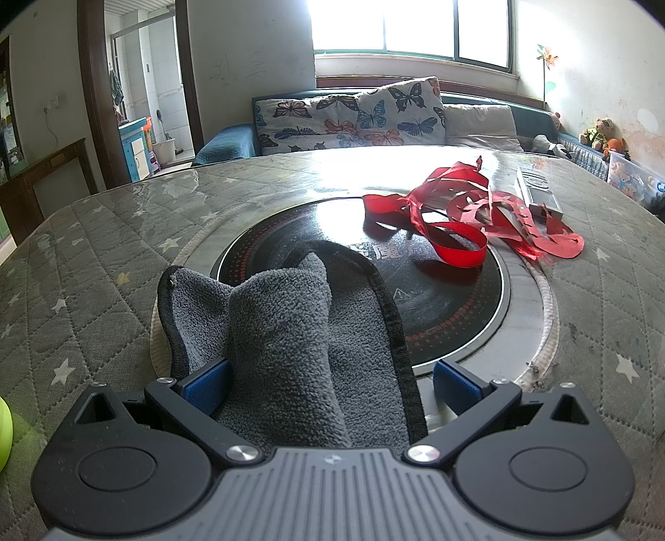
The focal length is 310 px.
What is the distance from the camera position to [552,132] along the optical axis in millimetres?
1656

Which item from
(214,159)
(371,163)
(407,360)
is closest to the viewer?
(407,360)

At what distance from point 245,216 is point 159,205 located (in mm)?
148

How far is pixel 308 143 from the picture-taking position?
57.98 inches

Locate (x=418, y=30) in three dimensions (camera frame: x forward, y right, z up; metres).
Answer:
(1.870, 0.742, 2.191)

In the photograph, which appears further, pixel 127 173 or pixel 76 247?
pixel 127 173

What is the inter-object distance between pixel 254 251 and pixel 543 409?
22.0 centimetres

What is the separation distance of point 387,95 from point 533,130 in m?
1.14

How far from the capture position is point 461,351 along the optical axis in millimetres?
152

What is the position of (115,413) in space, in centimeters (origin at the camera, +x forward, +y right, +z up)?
(6.0, -5.6, -3.3)

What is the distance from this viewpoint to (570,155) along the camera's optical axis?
1514mm

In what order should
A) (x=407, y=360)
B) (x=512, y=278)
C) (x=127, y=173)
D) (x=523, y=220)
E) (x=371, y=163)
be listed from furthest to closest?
1. (x=127, y=173)
2. (x=371, y=163)
3. (x=523, y=220)
4. (x=512, y=278)
5. (x=407, y=360)

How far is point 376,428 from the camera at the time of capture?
109 millimetres

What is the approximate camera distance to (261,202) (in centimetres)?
30.9

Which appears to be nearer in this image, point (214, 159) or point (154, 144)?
point (214, 159)

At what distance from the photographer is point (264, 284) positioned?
13.1cm

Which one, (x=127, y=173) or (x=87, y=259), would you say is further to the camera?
(x=127, y=173)

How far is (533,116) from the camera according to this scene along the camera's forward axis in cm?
160.7

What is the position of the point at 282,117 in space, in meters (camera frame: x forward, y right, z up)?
(1.445, -0.263, 0.900)

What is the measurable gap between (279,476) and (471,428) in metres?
0.04

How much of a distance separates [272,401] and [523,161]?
580 millimetres

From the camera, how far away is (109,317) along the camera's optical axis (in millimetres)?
179

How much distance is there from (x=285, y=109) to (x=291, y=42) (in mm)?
499
